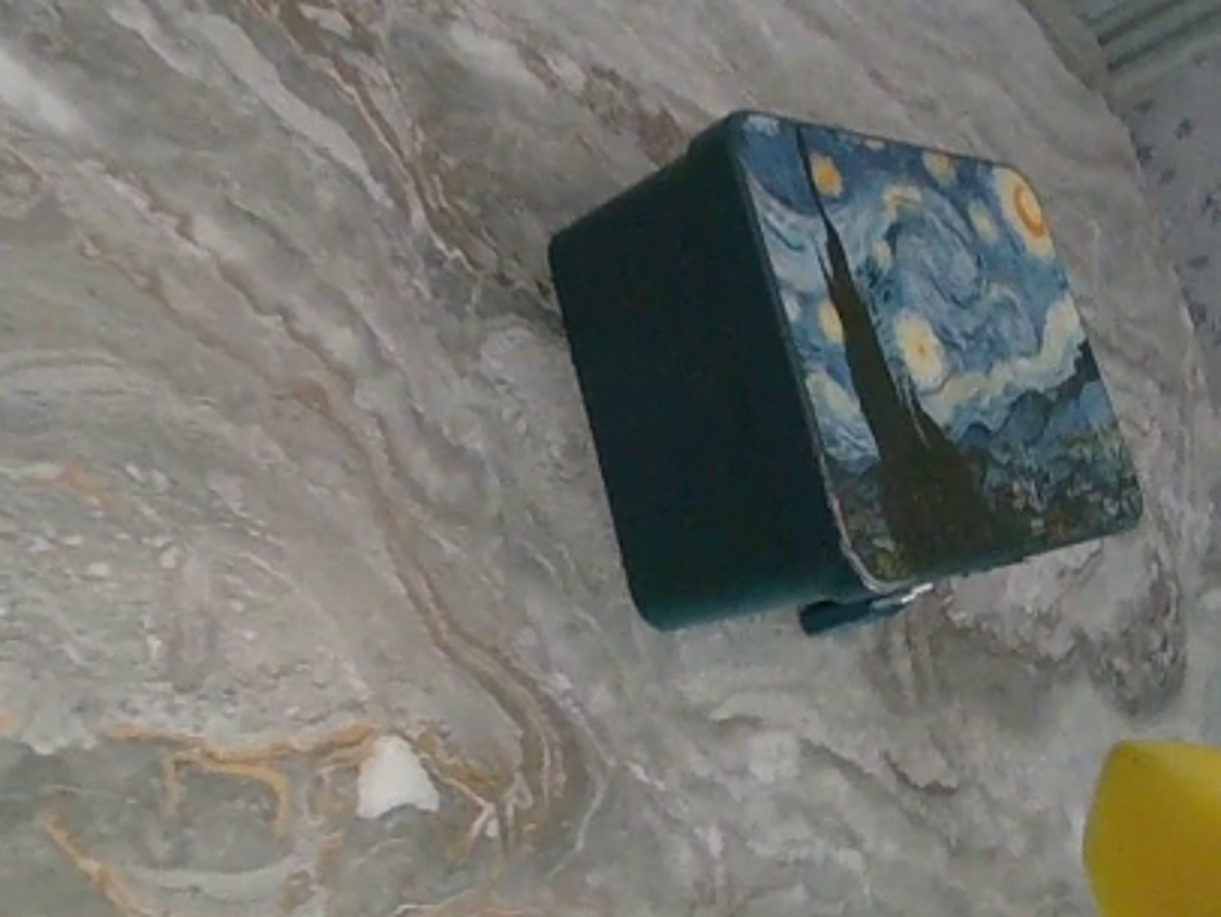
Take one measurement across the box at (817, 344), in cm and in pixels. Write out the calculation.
Real size ~ 13.0 cm
Endpoints: (735, 112), (908, 600)
Size in the image = sqrt((908 - 735)**2 + (600 - 112)**2) = 518 px
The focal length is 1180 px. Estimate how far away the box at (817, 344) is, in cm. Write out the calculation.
Distance = focal length * real size / size in the image = 1180 * 13.0 / 518 = 29.6 cm
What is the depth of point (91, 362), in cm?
25.5
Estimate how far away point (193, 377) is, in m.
0.270
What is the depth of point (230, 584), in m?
0.258
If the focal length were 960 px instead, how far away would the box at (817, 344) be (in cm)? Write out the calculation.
Distance = focal length * real size / size in the image = 960 * 13.0 / 518 = 24.1 cm
